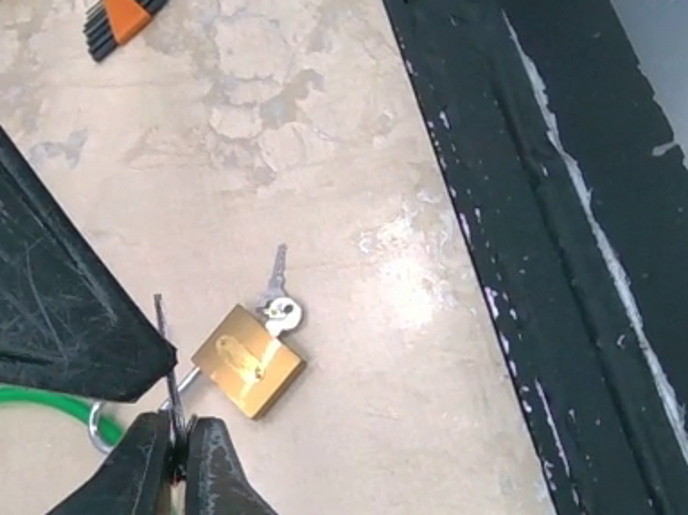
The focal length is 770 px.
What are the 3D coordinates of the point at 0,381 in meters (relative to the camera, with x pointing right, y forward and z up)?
(-0.056, 0.118, -0.020)

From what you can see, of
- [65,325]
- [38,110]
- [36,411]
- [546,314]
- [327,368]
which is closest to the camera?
[65,325]

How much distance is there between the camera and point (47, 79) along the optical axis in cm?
60.4

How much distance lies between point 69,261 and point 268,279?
353 mm

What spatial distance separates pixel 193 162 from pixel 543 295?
0.247 metres

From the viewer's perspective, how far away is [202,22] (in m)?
0.564

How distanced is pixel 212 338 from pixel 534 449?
0.189 metres

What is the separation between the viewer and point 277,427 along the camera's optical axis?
440 mm

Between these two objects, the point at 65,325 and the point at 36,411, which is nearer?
the point at 65,325

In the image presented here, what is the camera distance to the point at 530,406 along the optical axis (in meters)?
0.399

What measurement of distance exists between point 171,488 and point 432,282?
1.075 ft

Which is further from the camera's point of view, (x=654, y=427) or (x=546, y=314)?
(x=546, y=314)

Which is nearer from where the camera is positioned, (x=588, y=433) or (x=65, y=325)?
(x=65, y=325)

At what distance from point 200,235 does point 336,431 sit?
16.1cm

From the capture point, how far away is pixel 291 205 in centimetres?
48.7

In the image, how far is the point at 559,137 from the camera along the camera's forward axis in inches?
17.21

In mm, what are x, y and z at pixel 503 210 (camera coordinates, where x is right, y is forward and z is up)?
(84, 437, 24)

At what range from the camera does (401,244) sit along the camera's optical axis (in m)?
0.454

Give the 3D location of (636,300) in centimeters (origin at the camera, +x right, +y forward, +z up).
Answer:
(13.8, 39.6, -2.2)

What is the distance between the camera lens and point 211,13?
56.4 centimetres

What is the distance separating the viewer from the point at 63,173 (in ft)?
1.853

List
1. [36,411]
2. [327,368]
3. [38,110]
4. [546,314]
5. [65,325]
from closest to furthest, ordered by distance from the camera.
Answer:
[65,325]
[546,314]
[327,368]
[36,411]
[38,110]

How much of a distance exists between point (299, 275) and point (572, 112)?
17.4 centimetres
